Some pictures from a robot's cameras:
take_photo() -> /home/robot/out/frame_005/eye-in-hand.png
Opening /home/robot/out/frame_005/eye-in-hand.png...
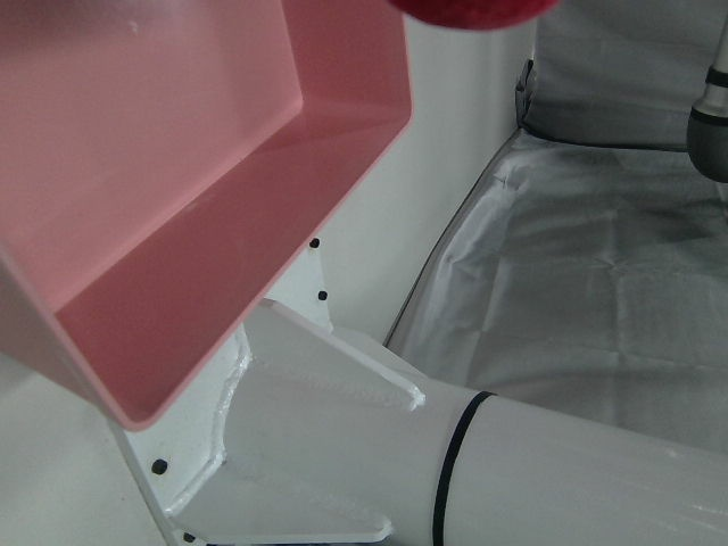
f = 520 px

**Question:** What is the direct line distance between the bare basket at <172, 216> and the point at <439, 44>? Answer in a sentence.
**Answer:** My estimate is 54.3 cm.

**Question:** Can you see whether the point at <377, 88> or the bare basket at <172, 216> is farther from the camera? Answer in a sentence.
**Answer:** The point at <377, 88> is deeper.

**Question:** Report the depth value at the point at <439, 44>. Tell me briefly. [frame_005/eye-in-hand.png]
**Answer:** Roughly 74.4 cm from the viewpoint.

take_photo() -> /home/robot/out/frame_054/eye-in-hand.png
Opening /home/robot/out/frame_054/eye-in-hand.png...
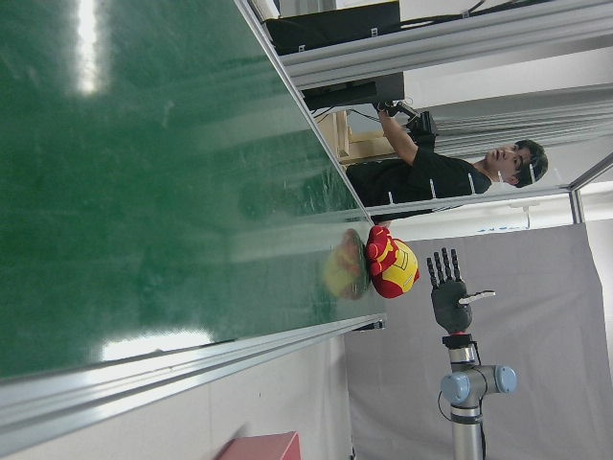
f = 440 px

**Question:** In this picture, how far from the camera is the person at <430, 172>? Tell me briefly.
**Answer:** Roughly 192.5 cm.

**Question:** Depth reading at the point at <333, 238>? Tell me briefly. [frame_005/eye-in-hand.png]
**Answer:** 56.0 cm from the camera.

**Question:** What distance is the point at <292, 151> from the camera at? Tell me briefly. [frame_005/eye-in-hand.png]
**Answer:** Approximately 40.2 cm.

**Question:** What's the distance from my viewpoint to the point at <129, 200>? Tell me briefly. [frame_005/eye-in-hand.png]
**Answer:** Maybe 31.1 cm.

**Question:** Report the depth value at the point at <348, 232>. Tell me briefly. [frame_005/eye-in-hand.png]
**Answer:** Approximately 58.8 cm.

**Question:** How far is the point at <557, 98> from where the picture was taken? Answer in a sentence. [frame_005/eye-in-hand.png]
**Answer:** The camera is 141.1 cm from the point at <557, 98>.

